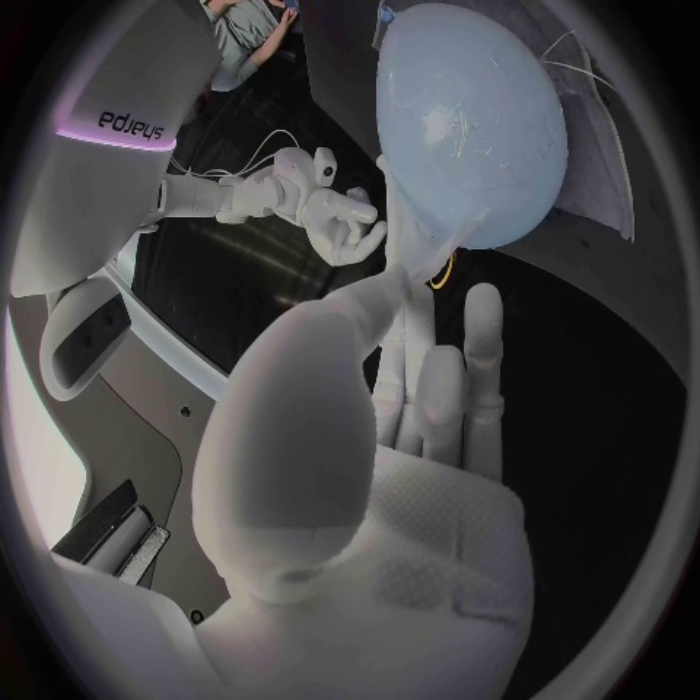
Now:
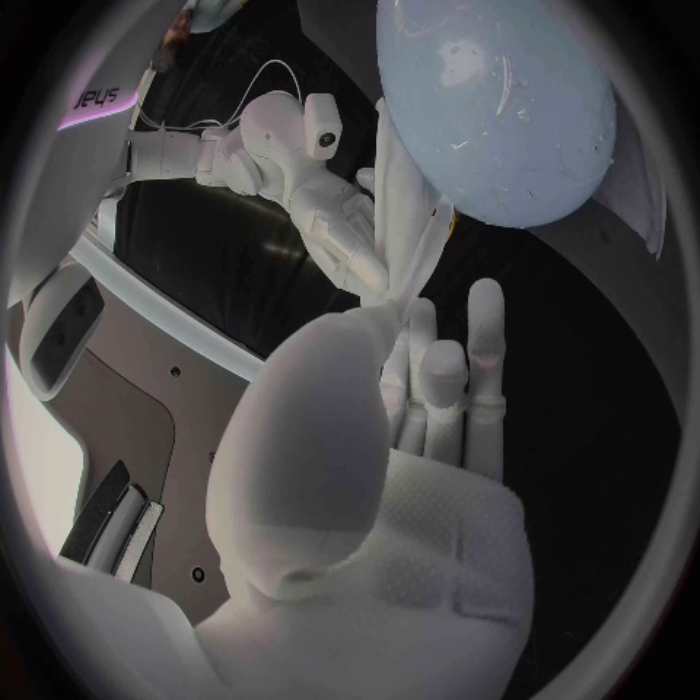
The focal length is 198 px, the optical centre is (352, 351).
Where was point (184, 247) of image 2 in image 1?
[200, 293]
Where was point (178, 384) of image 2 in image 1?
[187, 424]
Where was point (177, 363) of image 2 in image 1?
[187, 404]
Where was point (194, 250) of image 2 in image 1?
[210, 297]
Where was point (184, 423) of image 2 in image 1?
[191, 464]
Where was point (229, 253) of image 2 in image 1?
[243, 302]
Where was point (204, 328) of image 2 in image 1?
[216, 374]
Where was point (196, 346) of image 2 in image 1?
[207, 390]
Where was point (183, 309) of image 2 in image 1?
[196, 353]
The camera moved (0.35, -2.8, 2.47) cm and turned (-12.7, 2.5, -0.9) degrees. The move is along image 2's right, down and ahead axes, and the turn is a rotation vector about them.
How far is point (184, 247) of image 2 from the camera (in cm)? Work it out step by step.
Same point in image 1: (200, 293)
Lens distortion: too large to triangulate
Estimated depth ≈ 92.6 cm
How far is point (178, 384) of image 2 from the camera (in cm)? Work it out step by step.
Same point in image 1: (187, 424)
Lens distortion: too large to triangulate
Estimated depth ≈ 100.3 cm
